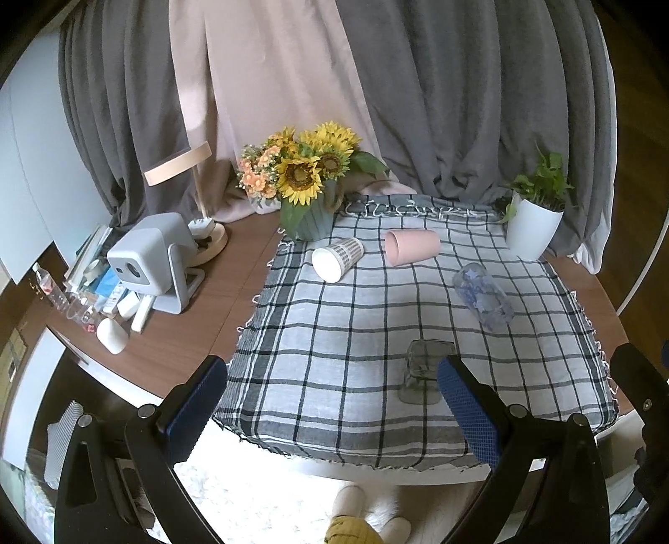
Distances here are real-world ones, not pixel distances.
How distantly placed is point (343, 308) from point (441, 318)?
0.586ft

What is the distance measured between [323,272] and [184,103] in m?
0.62

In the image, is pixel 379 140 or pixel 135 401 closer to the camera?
pixel 135 401

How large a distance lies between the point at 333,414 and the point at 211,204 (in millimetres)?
731

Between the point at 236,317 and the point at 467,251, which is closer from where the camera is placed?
the point at 236,317

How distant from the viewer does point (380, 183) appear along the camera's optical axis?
2.283ft

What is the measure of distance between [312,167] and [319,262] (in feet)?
0.60

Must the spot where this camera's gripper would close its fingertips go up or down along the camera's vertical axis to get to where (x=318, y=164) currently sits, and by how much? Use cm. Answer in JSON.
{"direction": "up", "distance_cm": 25.3}

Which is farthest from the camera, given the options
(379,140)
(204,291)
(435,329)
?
(379,140)

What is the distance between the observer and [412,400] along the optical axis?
0.33 meters

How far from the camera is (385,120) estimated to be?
558 mm

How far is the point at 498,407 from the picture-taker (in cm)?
6.7

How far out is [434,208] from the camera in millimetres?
648

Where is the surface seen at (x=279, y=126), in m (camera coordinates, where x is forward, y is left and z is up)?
(0.552, 0.133, 0.397)

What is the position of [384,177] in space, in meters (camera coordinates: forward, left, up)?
(0.676, -0.150, 0.302)

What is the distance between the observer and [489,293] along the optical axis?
36.9 cm

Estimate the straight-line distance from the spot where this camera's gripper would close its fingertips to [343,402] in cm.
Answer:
24.6

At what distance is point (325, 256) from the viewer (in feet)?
1.60

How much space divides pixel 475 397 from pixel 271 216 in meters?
0.77

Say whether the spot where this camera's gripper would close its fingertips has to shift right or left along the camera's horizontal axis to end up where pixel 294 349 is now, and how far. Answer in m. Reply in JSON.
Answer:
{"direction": "left", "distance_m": 0.061}

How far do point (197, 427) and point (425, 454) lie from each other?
0.31 m

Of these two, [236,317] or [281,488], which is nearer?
[236,317]

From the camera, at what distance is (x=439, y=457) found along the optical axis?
26.5cm

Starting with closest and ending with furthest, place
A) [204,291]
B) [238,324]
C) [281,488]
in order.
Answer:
[238,324]
[204,291]
[281,488]

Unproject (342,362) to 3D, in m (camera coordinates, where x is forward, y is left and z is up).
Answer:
(0.386, -0.016, -0.121)

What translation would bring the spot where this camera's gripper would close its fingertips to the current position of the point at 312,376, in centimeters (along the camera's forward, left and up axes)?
(24.2, 2.8, -10.6)

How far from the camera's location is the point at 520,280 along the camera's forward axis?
459mm
